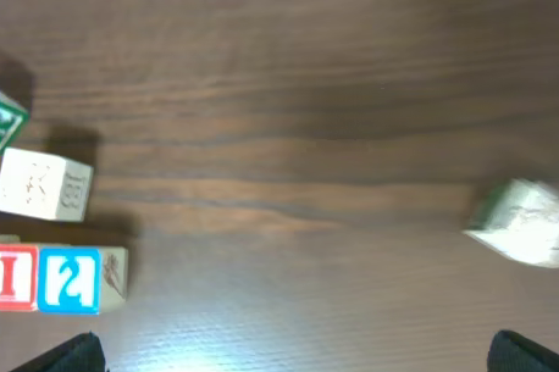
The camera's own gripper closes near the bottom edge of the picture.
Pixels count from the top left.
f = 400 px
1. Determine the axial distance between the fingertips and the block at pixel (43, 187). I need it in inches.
The approach-axis offset between the TCP and the block at pixel (43, 187) is 4.0in.
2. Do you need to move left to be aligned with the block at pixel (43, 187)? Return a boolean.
True
